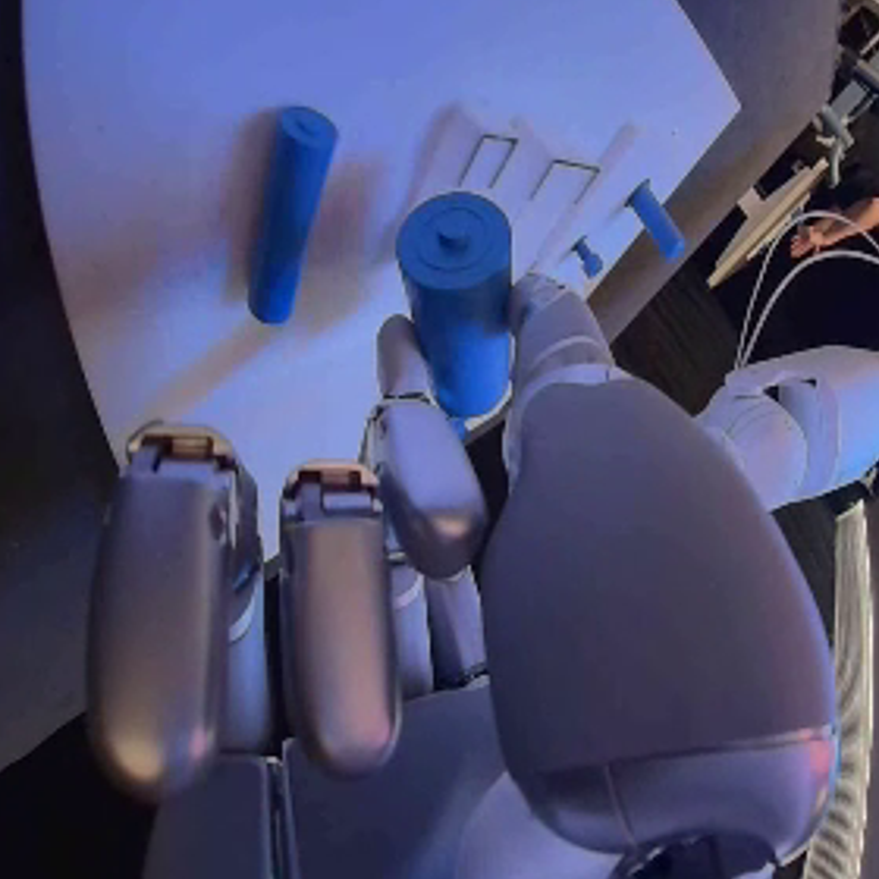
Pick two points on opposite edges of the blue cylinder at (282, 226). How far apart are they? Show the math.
Real size ≈ 5.0 cm
Opposite edges: (260, 317), (312, 110)
Size in the image = √((312 − 260)² + (317 − 110)²) = 213 px
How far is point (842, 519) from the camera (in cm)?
247.6
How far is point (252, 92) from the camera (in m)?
0.072
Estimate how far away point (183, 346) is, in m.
0.109
